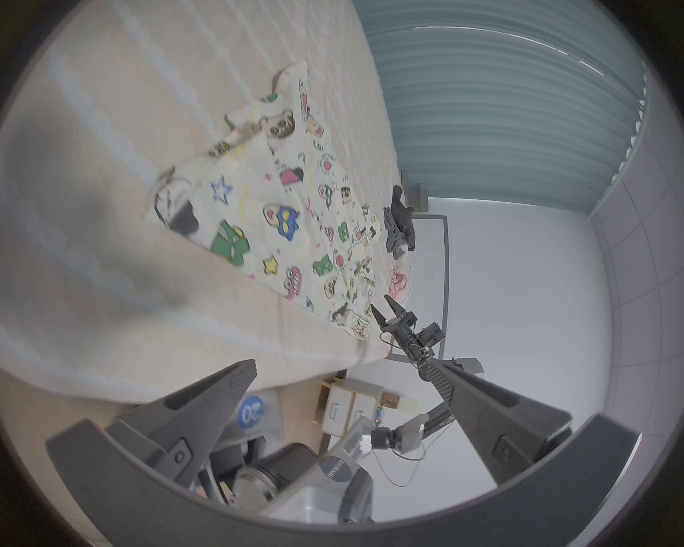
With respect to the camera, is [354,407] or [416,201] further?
[416,201]

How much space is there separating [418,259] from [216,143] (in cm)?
176.5

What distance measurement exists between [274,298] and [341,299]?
185 mm

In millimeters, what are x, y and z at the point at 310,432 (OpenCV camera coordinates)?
(-252, 1264, 1170)

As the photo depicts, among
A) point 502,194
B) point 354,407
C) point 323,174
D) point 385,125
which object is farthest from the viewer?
point 502,194

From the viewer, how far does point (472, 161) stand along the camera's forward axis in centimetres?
133.7

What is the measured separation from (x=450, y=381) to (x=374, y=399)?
137.2cm

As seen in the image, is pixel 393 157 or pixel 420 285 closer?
pixel 393 157

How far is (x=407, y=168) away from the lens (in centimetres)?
169.4

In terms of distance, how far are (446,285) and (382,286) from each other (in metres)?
0.967

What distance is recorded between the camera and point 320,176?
11.59 inches

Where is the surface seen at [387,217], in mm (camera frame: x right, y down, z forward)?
(233, -281, 902)

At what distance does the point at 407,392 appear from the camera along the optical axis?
1327mm

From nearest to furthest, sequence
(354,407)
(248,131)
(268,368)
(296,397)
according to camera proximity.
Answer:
(248,131)
(268,368)
(296,397)
(354,407)

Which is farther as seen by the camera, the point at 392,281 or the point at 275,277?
the point at 392,281

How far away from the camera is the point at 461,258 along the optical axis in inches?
62.46

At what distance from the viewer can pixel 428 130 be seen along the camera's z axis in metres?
1.224

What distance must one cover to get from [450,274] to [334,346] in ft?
5.053

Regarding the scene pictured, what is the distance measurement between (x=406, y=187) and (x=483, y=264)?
1100 millimetres

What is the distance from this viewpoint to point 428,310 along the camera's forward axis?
150.1 cm

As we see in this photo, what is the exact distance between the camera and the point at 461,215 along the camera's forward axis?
1.736 meters

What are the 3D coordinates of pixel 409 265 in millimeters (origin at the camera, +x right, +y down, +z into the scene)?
(540, -61, 1417)

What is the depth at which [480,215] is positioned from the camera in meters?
1.666
